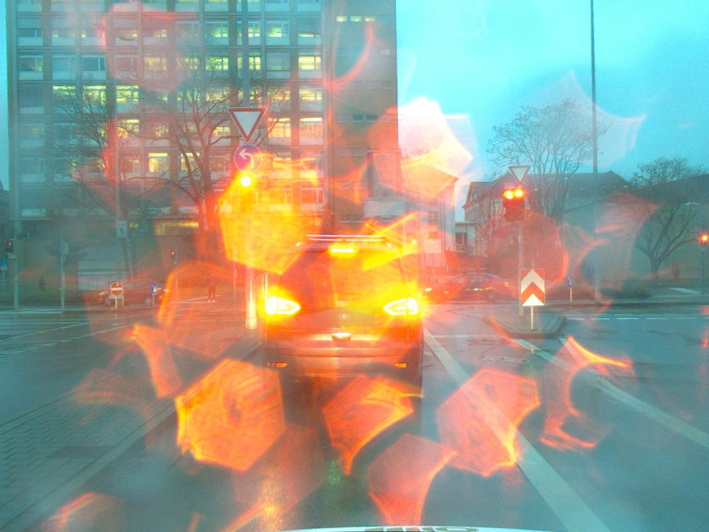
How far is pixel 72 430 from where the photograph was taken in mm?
6144

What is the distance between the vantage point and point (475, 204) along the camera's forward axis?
18.4m

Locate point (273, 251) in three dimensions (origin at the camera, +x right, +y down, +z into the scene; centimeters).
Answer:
(-176, -30, 1562)

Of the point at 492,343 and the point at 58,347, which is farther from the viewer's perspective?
the point at 58,347

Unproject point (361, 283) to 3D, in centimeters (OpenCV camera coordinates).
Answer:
(8, 18, 756)

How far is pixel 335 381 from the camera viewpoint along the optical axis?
24.6 ft

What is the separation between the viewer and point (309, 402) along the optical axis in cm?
747

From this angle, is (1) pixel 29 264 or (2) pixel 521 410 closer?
(2) pixel 521 410

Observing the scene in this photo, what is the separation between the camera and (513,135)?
1816cm

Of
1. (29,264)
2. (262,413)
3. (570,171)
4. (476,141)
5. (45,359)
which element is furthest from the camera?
(29,264)

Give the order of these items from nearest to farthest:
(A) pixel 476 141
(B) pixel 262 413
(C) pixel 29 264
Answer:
(B) pixel 262 413, (A) pixel 476 141, (C) pixel 29 264

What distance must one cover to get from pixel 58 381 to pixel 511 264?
2242cm

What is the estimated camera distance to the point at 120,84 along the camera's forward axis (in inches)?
578

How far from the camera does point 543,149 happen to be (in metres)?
18.0

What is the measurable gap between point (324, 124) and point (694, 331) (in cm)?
873

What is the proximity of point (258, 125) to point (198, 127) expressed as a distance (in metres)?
1.26

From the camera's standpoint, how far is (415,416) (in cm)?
740

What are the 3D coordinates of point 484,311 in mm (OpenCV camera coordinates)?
(2797, 935, 15363)

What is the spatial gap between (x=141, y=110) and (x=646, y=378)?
1162 centimetres

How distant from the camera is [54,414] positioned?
22.3ft

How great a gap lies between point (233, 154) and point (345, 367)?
8924 millimetres

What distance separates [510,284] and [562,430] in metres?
3.07

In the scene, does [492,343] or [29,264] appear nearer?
[492,343]
